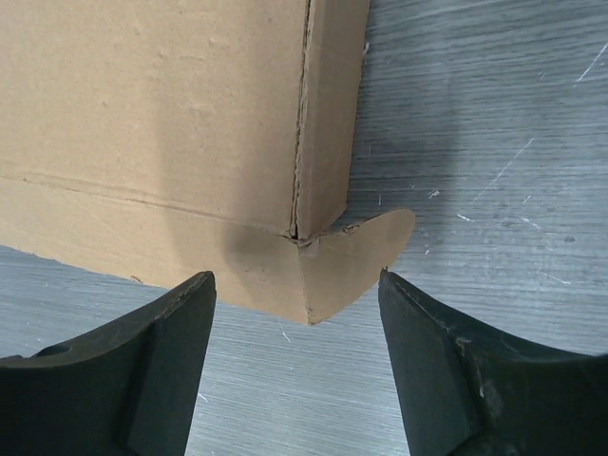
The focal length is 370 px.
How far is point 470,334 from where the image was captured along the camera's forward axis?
81 millimetres

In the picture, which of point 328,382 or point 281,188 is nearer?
point 281,188

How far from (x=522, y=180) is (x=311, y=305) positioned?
107 mm

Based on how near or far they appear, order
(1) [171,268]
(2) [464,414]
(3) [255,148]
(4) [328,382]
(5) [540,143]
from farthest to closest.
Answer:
(4) [328,382], (1) [171,268], (5) [540,143], (3) [255,148], (2) [464,414]

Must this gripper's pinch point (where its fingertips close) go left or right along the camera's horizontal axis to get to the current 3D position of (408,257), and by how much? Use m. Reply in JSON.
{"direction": "right", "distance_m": 0.058}

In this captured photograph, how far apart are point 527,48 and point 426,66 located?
3.9 cm

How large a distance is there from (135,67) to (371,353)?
0.602ft

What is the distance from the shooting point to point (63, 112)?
162 millimetres

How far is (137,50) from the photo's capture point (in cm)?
14.1

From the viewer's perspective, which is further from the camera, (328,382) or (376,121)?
(328,382)

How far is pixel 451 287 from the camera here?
18.6 cm

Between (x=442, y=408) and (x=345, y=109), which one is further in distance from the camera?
(x=345, y=109)

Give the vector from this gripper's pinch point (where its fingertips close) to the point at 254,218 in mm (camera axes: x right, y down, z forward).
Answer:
(-15, -23, -7)

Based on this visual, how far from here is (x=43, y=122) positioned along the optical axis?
0.551 ft

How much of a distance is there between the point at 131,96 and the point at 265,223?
7.5 cm

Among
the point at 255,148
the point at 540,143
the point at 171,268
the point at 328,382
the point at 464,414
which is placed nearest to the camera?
the point at 464,414

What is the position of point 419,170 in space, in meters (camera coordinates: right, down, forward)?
(0.057, -0.029, 0.176)

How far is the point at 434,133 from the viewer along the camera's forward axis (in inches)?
6.66

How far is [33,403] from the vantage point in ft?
0.171

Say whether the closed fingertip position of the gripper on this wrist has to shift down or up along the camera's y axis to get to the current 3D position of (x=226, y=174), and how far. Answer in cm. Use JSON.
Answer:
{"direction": "up", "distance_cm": 4.0}

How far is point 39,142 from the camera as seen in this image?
17.2cm

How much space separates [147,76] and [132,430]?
12.3 centimetres

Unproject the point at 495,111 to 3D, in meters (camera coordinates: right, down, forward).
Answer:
(0.084, -0.052, 0.158)

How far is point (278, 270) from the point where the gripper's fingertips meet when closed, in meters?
0.007

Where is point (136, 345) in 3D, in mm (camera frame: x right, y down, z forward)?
(-35, 24, 80)

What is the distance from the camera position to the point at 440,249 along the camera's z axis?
18.3 cm

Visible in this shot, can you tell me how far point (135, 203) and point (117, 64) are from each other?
5.6cm
